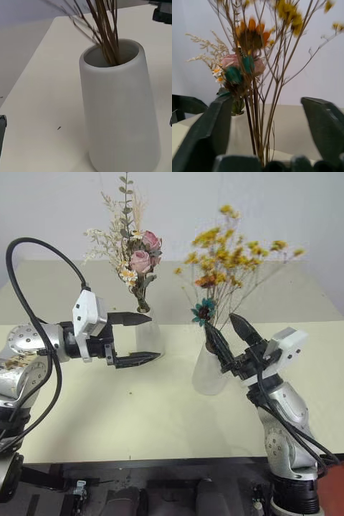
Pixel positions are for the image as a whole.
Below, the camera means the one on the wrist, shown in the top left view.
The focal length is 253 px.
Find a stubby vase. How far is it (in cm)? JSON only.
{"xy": [119, 111], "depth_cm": 21.9}
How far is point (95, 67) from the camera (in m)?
0.21
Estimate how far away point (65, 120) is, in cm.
37.4
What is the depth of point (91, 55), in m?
0.24
